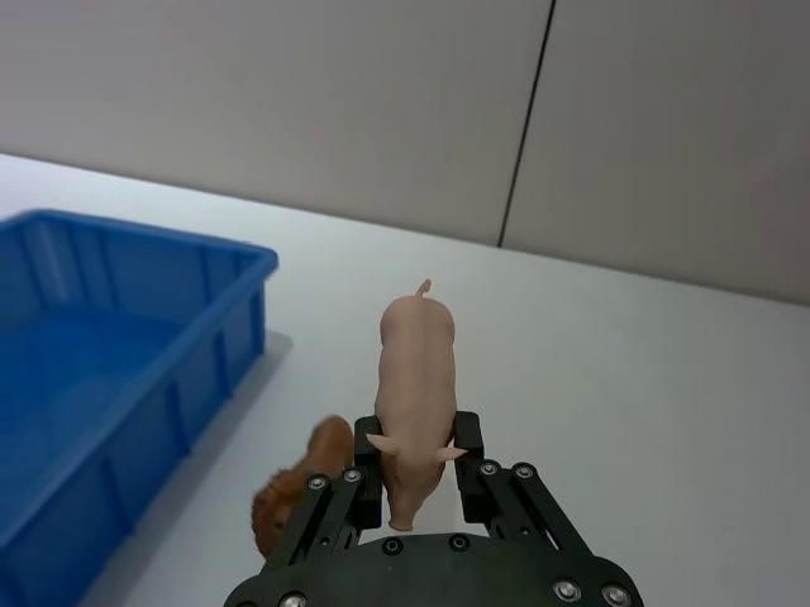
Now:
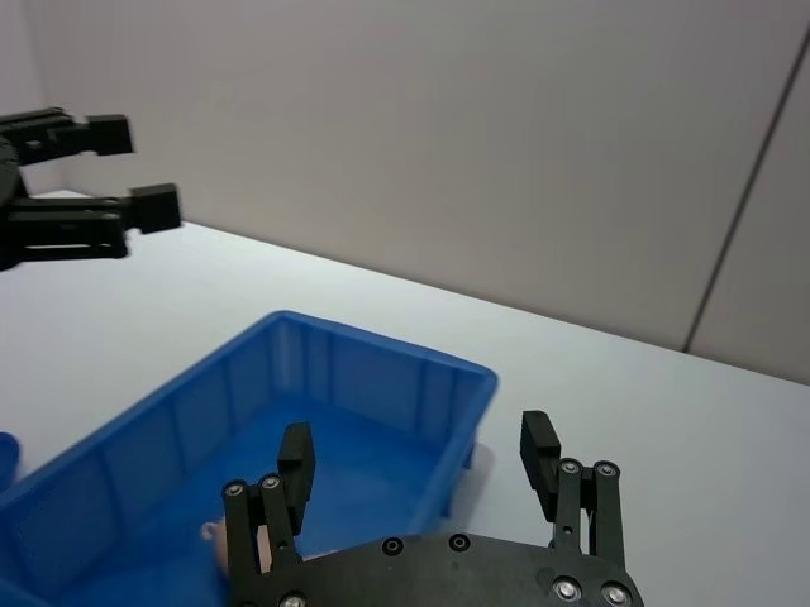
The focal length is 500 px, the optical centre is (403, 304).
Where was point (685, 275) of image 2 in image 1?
[486, 170]
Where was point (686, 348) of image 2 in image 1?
[500, 242]
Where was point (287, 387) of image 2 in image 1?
[65, 298]
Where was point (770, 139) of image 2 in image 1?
[543, 31]
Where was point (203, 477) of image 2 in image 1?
out of view
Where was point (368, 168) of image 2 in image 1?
[167, 74]
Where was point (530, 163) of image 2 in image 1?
[334, 62]
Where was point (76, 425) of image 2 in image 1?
out of view
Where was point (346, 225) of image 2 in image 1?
[153, 141]
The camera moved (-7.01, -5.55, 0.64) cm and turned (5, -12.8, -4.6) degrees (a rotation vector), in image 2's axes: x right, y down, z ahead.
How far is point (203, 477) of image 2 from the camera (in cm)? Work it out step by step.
Same point in image 1: out of view, so can't triangulate
Estimated depth ≈ 33.0 cm
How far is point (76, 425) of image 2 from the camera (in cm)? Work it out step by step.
Same point in image 1: out of view, so can't triangulate
Estimated depth ≈ 38.3 cm
